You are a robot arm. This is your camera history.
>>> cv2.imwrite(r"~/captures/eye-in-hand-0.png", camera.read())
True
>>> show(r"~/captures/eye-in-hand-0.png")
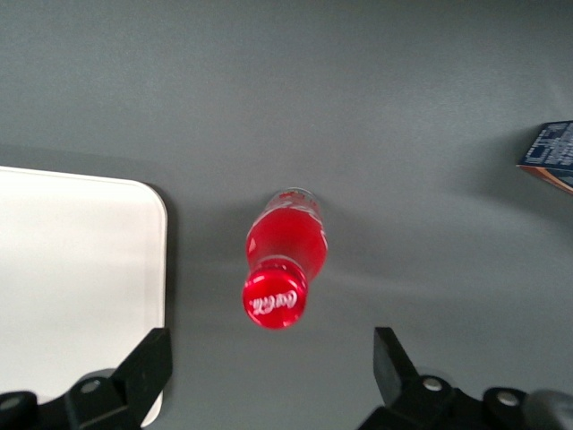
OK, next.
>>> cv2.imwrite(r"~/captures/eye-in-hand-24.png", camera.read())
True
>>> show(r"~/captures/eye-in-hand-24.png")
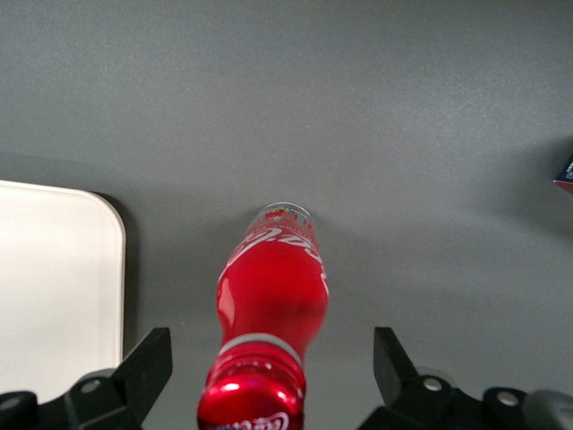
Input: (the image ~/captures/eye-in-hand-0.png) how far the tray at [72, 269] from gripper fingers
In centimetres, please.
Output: roughly 28.5 centimetres
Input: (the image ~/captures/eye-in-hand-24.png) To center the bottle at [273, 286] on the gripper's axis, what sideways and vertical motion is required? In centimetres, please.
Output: 0.3 centimetres right and 2.9 centimetres up
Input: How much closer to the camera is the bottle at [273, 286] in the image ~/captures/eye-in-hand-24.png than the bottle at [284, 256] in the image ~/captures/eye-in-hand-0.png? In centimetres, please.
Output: 3.3 centimetres
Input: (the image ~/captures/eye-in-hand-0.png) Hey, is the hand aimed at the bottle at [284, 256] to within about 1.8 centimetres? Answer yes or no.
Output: no
